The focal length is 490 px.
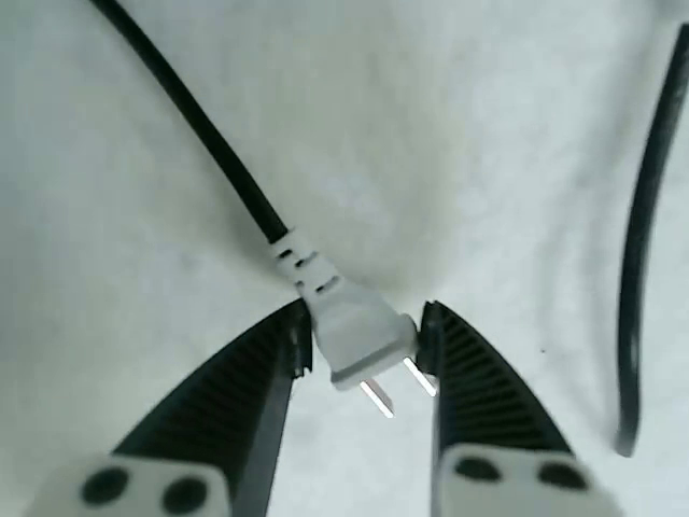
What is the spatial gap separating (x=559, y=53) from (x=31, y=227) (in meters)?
0.13

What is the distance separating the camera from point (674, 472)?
162 mm

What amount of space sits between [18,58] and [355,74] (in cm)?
7.5

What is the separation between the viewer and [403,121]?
0.12m

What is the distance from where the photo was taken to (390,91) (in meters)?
0.11

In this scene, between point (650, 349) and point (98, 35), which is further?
point (650, 349)

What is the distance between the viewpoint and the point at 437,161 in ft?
0.39

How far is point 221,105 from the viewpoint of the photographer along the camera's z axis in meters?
0.11

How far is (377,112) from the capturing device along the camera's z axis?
11.5 cm

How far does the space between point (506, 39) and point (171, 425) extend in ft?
0.35

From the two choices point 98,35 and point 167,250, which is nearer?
point 98,35

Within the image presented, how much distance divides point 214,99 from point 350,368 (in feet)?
0.23

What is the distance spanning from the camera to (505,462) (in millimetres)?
75

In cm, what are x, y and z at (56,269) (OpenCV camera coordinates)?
(-7.4, 0.5, 12.9)

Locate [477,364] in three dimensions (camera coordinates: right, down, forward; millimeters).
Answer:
(29, 24, 102)

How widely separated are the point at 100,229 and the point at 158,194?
0.02m

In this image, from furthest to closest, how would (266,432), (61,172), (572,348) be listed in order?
(572,348), (61,172), (266,432)

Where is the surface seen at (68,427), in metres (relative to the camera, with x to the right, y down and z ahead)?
(-0.083, 0.054, 0.150)

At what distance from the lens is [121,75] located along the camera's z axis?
0.11 m

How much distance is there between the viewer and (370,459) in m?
0.16

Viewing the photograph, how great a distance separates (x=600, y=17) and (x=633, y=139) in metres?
0.03

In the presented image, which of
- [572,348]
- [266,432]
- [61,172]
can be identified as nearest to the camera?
[266,432]

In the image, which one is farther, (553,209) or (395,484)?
(395,484)
